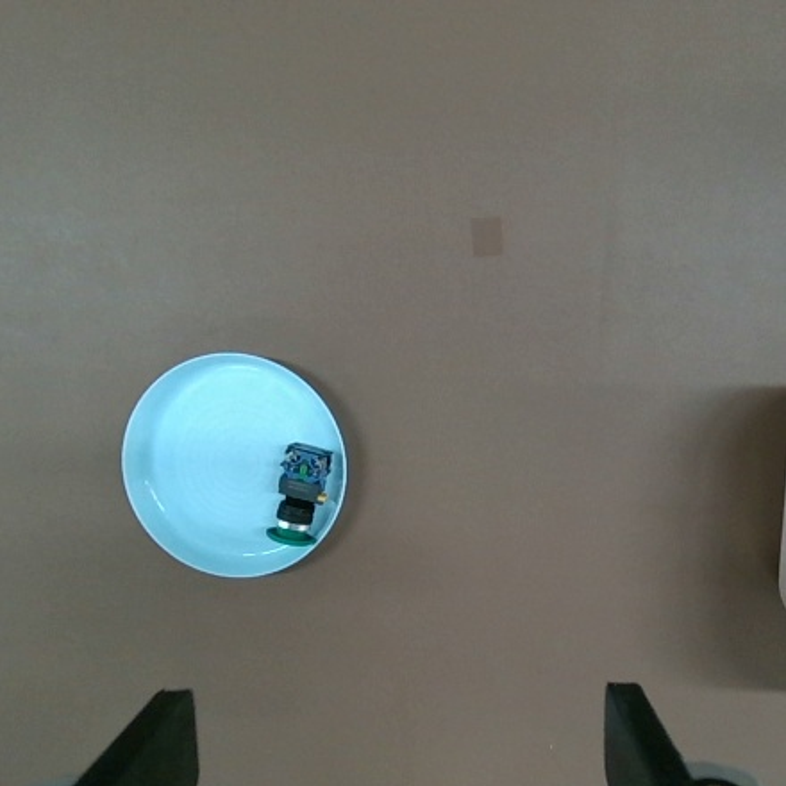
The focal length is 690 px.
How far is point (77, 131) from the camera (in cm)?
54.6
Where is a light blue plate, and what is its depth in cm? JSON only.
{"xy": [211, 429], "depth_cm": 56.9}
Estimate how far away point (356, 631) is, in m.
0.589
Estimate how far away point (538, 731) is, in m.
0.593
